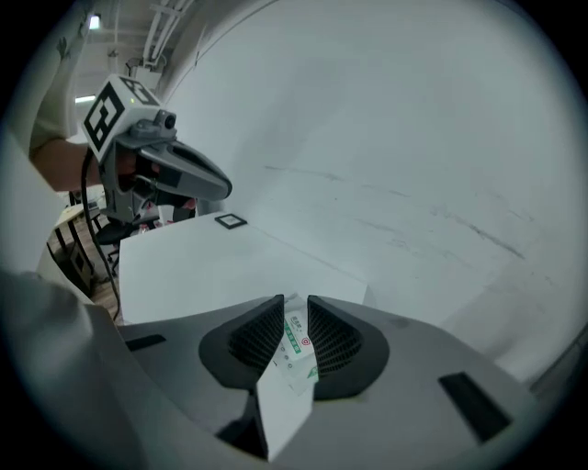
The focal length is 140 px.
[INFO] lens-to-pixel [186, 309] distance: 28.6 centimetres
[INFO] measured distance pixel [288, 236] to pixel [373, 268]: 36.1 centimetres
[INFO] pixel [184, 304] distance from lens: 29.8 centimetres
